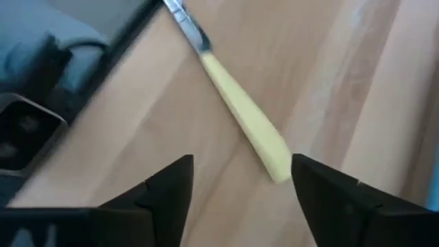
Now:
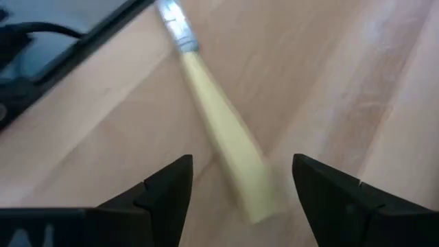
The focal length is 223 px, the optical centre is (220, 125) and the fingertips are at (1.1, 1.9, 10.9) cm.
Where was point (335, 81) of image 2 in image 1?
[328, 65]
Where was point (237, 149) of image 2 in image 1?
[257, 131]
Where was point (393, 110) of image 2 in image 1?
[374, 85]
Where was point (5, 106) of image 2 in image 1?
[62, 117]
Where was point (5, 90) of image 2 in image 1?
[61, 104]
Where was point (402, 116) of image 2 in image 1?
[381, 89]
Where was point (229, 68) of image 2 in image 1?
[241, 63]
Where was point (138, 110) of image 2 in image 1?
[172, 108]
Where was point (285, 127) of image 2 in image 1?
[292, 109]
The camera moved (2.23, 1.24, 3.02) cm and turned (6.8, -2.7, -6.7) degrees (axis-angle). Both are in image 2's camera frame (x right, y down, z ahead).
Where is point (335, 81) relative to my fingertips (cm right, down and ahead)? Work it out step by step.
Same point in image 1: (328, 65)
Lens distortion: small
With the camera's turn undone = (328, 65) rotated by (-6.8, 2.7, 6.7) degrees = (344, 105)
Disparity in y = 105 - 81 = 24 px
Pixels from centre = 105 - 125 = -20 px
Depth = (focal length * move down - pixels from centre * move ahead) / disparity = (223 * 1.24 - (-20) * 3.02) / 24 = (276.52 - (-60.4)) / 24 = 336.92 / 24 = 14.0 cm
Right of the camera = (x - centre x) * depth / focal length = (335 - 220) * 14.0 / 223 = 7.2 cm
Down from the camera = (y - centre y) * depth / focal length = (81 - 125) * 14.0 / 223 = -2.8 cm
From the fingertips = (right, down, depth) - fingertips = (7.2, -2.8, 14.0) - (1.1, 1.9, 10.9) = (6.1, -4.7, 3.1) cm
Would the fingertips close on that exact spot? no
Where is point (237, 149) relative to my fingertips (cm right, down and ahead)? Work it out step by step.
Same point in image 1: (257, 131)
Lens distortion: small
With the camera's turn undone = (257, 131) rotated by (-6.8, 2.7, 6.7) degrees = (266, 163)
Disparity in x = 266 - 237 = 29 px
Pixels from centre = 266 - 220 = 46 px
Depth = (focal length * move right - pixels from centre * move ahead) / disparity = (223 * 2.23 - 46 * 3.02) / 29 = (497.29 - 138.92) / 29 = 358.37 / 29 = 12.4 cm
Right of the camera = (x - centre x) * depth / focal length = (237 - 220) * 12.4 / 223 = 0.9 cm
Down from the camera = (y - centre y) * depth / focal length = (149 - 125) * 12.4 / 223 = 1.3 cm
From the fingertips = (right, down, depth) - fingertips = (0.9, 1.3, 12.4) - (1.1, 1.9, 10.9) = (-0.2, -0.6, 1.5) cm
Would the fingertips close on that exact spot? maybe
